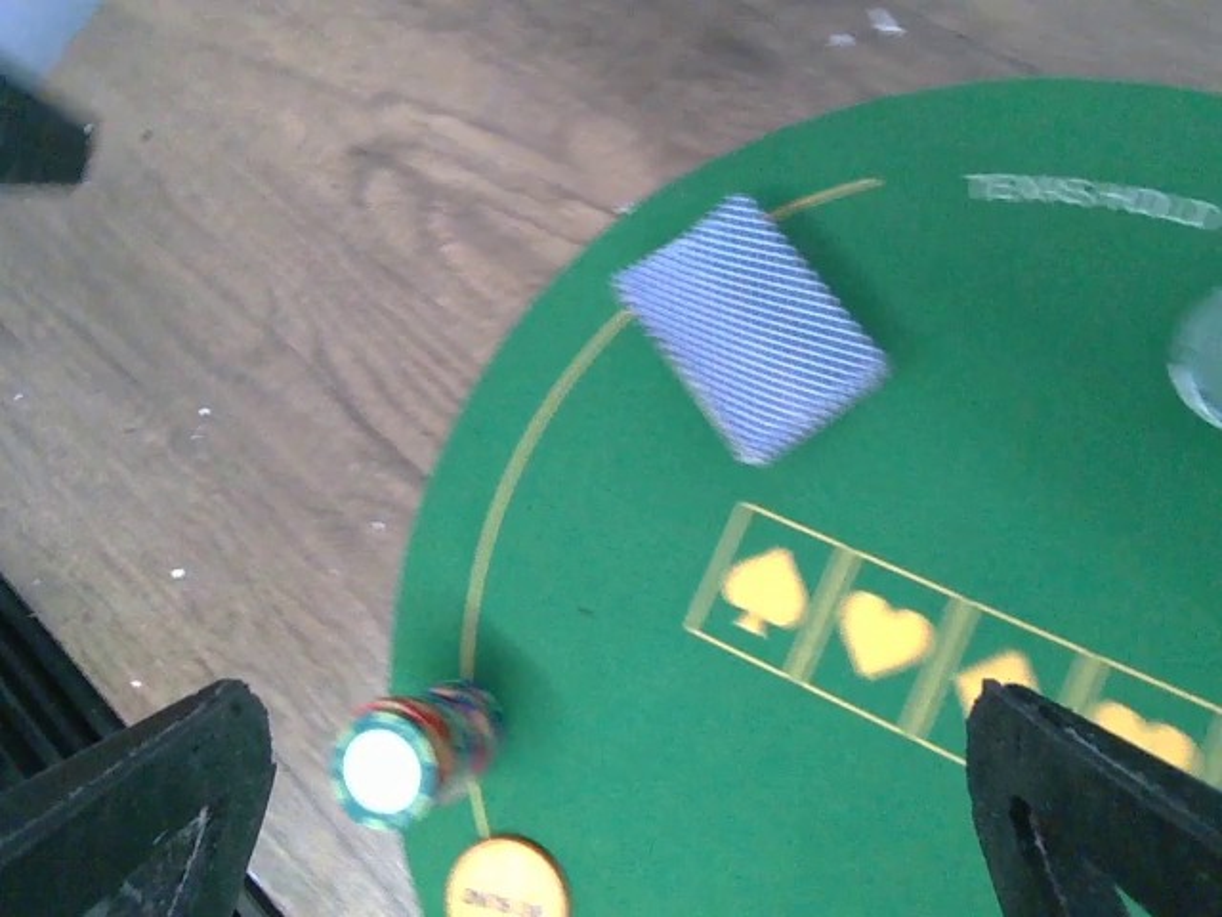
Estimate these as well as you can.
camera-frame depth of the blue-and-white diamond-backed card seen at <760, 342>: 27.5 centimeters.
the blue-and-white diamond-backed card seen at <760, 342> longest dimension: 9.2 centimeters.
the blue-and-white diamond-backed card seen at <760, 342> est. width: 6.3 centimeters.
